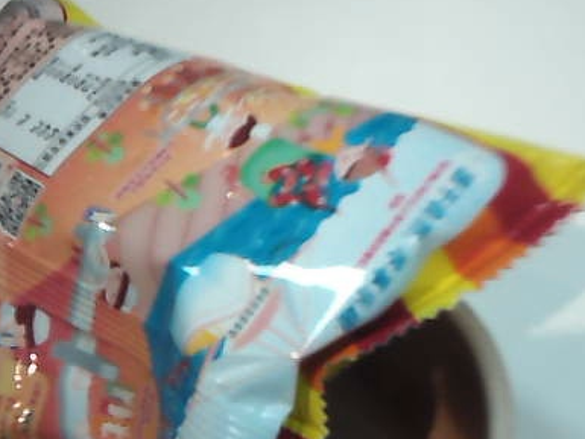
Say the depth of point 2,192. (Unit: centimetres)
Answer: 14.9 centimetres.
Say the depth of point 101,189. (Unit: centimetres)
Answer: 13.6 centimetres.
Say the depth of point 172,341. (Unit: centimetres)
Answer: 11.6 centimetres.
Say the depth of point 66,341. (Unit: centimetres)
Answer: 13.3 centimetres.
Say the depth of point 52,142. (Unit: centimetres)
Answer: 15.0 centimetres.
